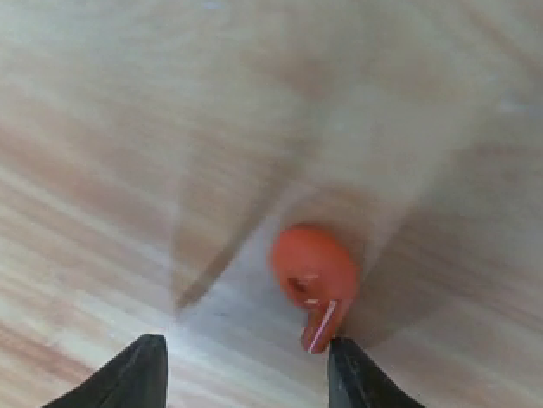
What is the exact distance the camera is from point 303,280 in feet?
0.439

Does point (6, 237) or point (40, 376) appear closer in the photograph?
point (6, 237)

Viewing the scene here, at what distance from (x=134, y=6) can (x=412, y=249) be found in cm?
6.6

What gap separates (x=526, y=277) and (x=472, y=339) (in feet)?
0.066

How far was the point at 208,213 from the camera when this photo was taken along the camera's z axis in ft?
0.440

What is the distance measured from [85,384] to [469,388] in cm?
8.6

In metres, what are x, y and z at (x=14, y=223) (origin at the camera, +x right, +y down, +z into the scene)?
(-0.056, 0.004, 0.147)

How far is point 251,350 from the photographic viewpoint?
156 millimetres

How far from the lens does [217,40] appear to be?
0.112m

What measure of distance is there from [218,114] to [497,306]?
0.217ft

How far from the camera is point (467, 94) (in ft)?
0.356

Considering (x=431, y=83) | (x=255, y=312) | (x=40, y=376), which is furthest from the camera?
(x=40, y=376)

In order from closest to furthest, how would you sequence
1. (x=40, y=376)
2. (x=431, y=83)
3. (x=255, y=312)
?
(x=431, y=83) < (x=255, y=312) < (x=40, y=376)

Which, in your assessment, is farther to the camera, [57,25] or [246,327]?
[246,327]

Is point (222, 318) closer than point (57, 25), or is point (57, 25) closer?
point (57, 25)

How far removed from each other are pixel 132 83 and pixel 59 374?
0.094 metres

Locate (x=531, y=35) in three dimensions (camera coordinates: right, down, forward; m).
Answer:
(0.038, -0.025, 0.101)

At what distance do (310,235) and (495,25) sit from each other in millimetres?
50

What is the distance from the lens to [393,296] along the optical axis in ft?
0.449

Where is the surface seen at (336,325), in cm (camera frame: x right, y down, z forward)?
(1.4, 2.6, 14.2)

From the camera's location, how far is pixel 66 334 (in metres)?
0.167

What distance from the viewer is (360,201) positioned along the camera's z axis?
12.5cm

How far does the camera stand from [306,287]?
0.135 meters
